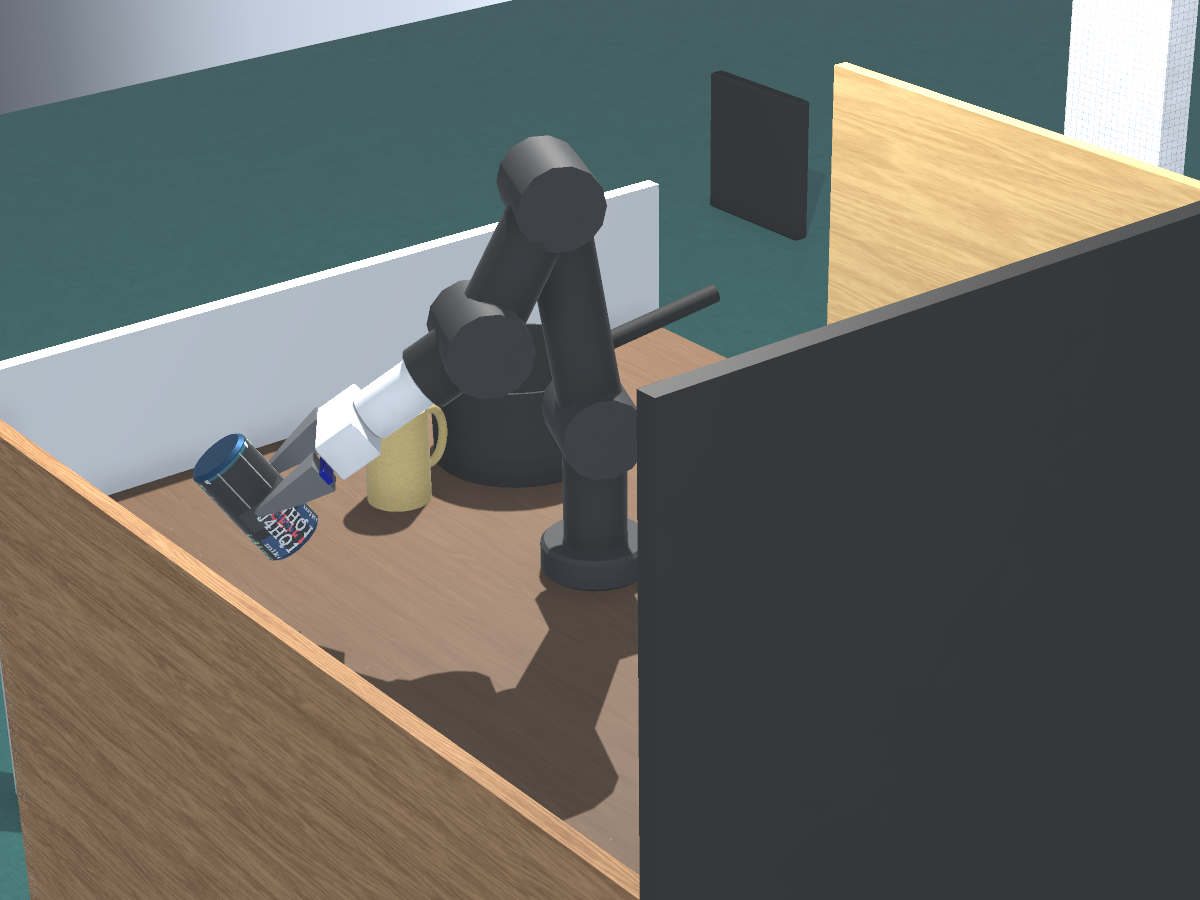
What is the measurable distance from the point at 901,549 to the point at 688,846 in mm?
278

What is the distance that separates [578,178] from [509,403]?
425mm

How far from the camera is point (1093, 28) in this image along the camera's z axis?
4.630 metres

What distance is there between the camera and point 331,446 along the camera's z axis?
8.441 feet

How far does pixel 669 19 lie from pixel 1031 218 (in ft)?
15.557

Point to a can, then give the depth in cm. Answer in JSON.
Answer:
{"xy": [246, 490], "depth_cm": 260.6}

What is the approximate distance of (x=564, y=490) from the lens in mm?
2724

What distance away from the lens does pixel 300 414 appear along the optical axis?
3069 mm

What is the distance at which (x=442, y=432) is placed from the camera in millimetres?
2941

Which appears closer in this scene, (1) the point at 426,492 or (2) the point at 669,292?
(1) the point at 426,492

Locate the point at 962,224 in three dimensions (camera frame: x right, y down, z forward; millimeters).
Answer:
(455, -283, 3335)

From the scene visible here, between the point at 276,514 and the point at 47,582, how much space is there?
1.017ft

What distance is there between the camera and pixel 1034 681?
2.196 meters

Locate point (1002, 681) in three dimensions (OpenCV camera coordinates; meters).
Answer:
(0.328, 0.189, 2.168)

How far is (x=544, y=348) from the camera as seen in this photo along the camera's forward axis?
3.078 metres

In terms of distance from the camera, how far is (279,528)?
103.42 inches

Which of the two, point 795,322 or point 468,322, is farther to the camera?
point 795,322

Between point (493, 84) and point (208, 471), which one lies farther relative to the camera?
point (493, 84)
